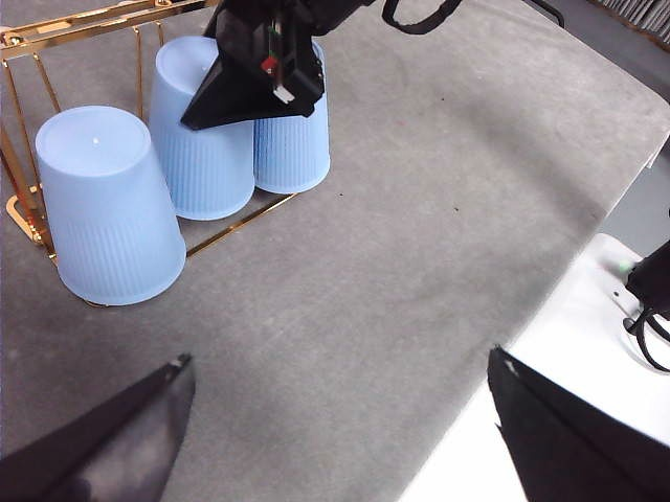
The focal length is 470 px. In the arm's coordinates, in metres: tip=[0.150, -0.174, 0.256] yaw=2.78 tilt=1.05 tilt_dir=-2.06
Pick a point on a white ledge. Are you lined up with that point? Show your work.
White ledge: at (586, 346)
Going straight down, the gripper lands: below the picture
Offset right in the picture ≈ 0.288 m
Offset up in the picture ≈ 0.160 m
Picture right, in the arm's axes = (cos(yaw), sin(yaw)) = (cos(2.78), sin(2.78)) = (-0.935, 0.354)
Picture up, in the arm's axes = (-sin(yaw), cos(yaw)) = (-0.354, -0.935)
Move = offset right · picture right + offset up · picture up = 0.288 · (-0.935, 0.354) + 0.160 · (-0.354, -0.935) = (-0.326, -0.048) m
Target = tip + move = (0.150, -0.174) + (-0.326, -0.048) = (-0.176, -0.222) m
Length of the move = √((-0.326)² + (-0.048)²) = 0.330 m
Lined up (within 0.02 m)? 0.330 ≥ 0.02, so no
